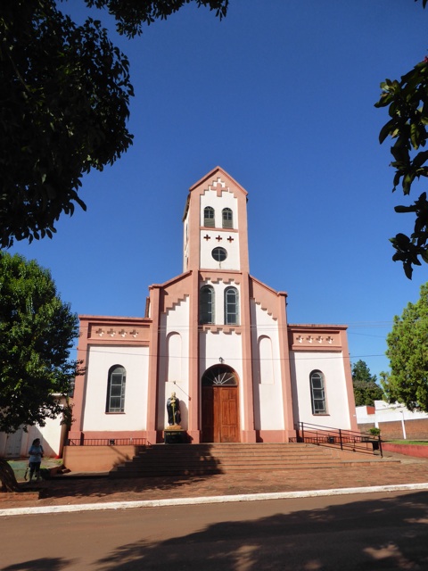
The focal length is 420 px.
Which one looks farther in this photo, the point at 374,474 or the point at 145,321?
the point at 145,321

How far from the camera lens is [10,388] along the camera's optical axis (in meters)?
11.2

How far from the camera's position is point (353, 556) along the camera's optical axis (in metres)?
5.73

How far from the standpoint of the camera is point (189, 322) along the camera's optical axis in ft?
67.2

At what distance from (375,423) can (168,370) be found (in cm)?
2327

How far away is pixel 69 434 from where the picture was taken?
17.7m

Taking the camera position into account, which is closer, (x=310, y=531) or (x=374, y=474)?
(x=310, y=531)

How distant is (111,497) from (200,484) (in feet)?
10.3

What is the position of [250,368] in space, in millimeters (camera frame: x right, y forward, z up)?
(1738, 20047, -3970)

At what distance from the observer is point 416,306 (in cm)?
2350

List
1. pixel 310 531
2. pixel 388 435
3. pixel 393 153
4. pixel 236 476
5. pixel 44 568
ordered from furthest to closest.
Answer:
pixel 388 435 > pixel 236 476 > pixel 310 531 > pixel 44 568 > pixel 393 153

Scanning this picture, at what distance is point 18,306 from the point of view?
1266 cm

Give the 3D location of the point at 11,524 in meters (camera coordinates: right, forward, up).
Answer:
(-4.22, 8.67, -4.97)

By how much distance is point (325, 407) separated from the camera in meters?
20.5

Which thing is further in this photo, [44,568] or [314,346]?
[314,346]

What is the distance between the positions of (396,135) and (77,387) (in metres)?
17.9

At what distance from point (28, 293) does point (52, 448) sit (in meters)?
15.0

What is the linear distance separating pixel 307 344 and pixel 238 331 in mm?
3681

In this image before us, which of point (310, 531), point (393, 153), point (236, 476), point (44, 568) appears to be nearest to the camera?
point (393, 153)

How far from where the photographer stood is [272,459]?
17.0m

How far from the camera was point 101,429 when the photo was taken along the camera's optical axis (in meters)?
18.2

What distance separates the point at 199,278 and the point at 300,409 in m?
8.20

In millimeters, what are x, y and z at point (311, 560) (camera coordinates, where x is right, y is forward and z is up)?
(1314, 5605, -3702)
